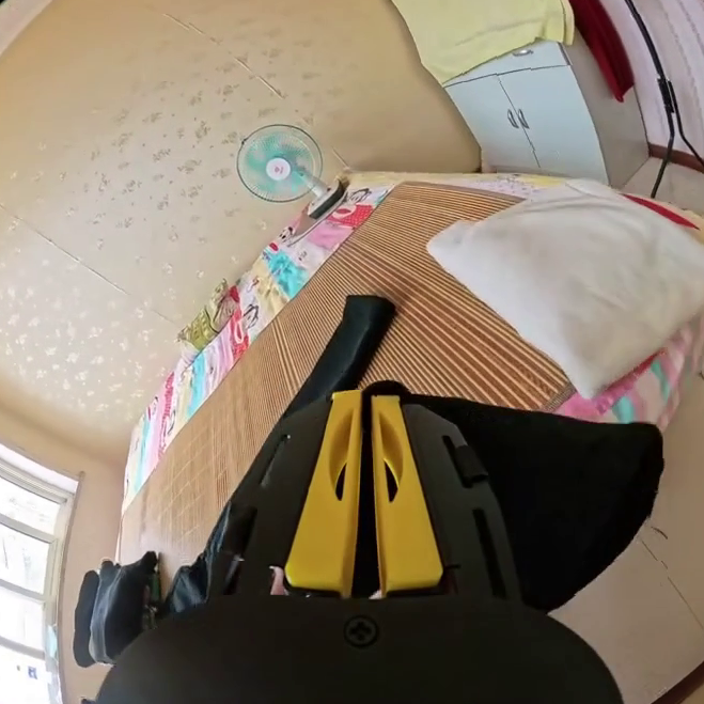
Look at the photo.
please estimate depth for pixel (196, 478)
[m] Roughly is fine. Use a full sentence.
Pixel (196, 478) has a depth from the camera of 0.78 metres.
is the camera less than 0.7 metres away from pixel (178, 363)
no
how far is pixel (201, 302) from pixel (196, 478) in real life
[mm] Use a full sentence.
As the crow flies, pixel (196, 478) to pixel (201, 302) is 1117 millimetres.
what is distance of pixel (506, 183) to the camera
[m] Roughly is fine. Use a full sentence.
Seen from the camera, pixel (506, 183) lies at a depth of 0.52 metres.
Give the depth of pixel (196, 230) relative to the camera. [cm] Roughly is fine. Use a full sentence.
From where the picture was taken, pixel (196, 230) is about 140 centimetres away.
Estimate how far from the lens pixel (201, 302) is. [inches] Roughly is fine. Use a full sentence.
The camera is separated from pixel (201, 302) by 63 inches.
